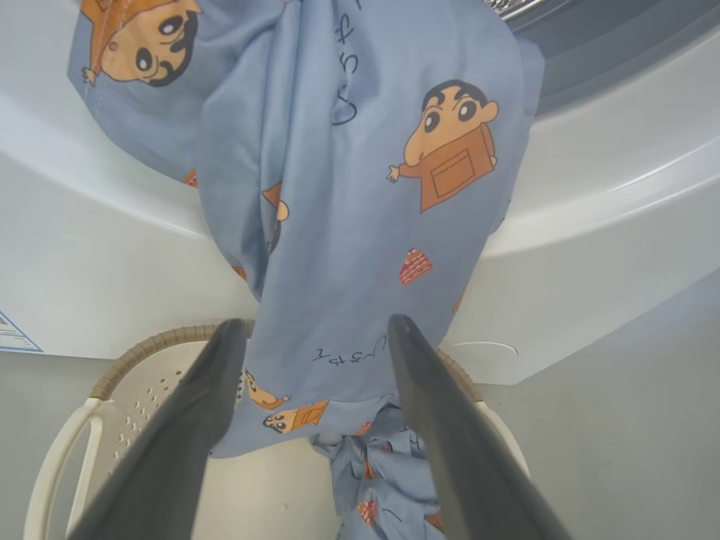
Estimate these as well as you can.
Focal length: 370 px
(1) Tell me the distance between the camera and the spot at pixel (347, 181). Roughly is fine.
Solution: 151 mm from the camera.
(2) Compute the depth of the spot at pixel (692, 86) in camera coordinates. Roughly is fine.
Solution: 170 mm from the camera.
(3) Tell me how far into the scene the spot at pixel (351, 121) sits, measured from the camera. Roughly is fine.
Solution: Roughly 142 mm from the viewpoint.
